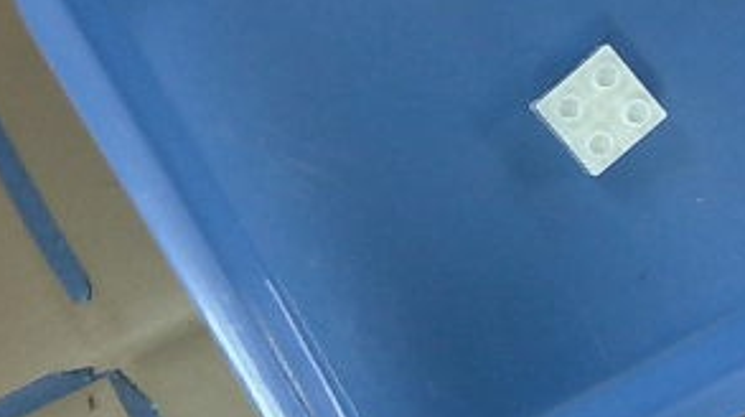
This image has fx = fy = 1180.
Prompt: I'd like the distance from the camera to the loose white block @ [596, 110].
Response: 0.395 m

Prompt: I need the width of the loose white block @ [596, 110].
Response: 0.032 m

